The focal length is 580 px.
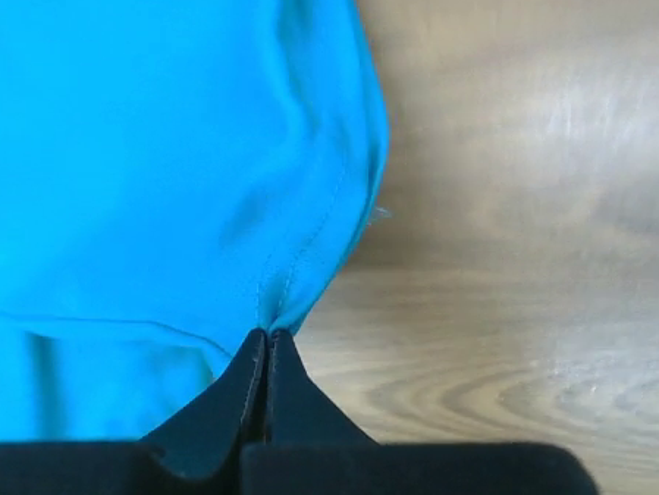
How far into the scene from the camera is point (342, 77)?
214 mm

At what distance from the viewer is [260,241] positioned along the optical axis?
0.229m

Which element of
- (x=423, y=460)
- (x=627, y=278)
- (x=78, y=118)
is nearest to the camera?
(x=423, y=460)

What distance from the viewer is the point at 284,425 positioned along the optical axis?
0.085 m

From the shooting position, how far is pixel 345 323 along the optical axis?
229 mm

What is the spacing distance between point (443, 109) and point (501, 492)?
19.5 cm

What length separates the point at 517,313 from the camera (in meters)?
0.215

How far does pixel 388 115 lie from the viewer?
0.218 metres

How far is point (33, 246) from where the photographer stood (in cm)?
24.6

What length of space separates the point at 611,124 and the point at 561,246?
4.4cm

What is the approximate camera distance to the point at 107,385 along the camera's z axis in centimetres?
25.3

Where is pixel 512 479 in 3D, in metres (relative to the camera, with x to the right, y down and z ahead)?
(0.010, 0.013, 0.033)

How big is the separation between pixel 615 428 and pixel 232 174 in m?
0.171

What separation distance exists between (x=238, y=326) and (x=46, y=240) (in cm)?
9.5

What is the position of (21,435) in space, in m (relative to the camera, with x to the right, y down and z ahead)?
(-0.145, 0.088, 0.257)

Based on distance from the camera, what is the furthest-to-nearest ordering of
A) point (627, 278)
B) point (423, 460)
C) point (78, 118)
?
point (78, 118) > point (627, 278) > point (423, 460)

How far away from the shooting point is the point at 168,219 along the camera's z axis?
9.22 inches

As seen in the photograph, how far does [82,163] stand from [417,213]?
0.140 metres

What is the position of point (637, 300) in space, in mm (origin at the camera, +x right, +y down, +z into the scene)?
(108, 19, 207)

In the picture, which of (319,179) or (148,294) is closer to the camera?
(319,179)

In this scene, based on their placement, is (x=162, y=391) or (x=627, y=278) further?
(x=162, y=391)

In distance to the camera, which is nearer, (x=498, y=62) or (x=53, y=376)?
(x=498, y=62)

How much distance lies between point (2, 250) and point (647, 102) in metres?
0.264
